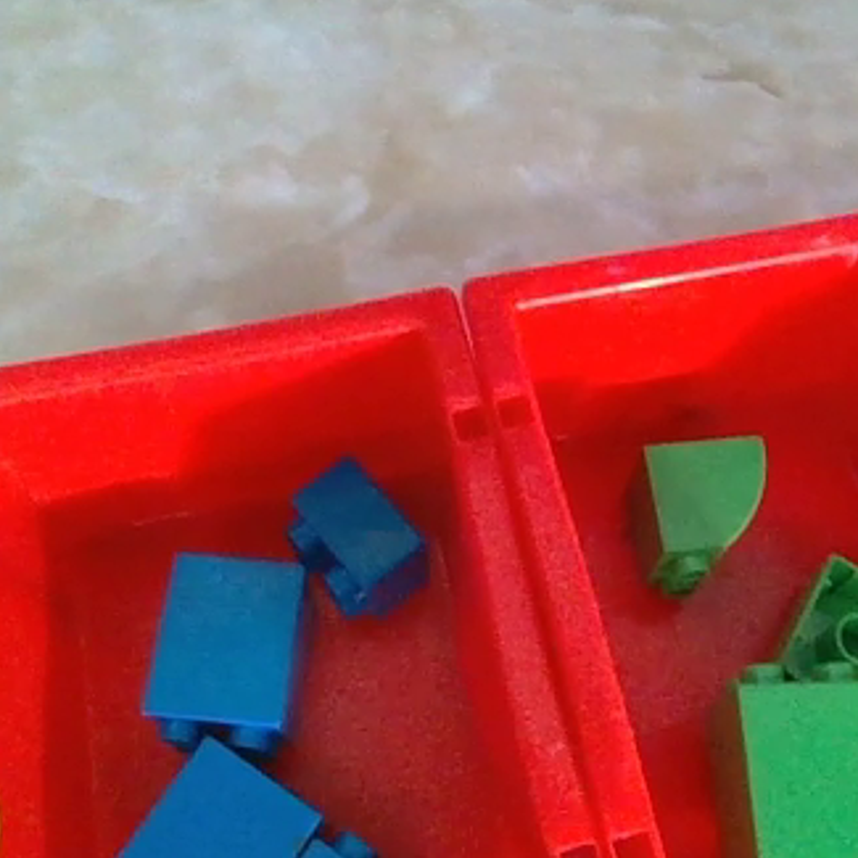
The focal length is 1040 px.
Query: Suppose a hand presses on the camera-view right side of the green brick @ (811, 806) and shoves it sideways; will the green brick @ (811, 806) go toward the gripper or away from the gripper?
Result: Toward the gripper.
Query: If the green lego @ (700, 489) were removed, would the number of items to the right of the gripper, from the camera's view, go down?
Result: Yes.
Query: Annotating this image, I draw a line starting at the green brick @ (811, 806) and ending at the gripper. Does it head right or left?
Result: Left.
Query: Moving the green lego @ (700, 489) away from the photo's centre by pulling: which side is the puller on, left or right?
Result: Right.
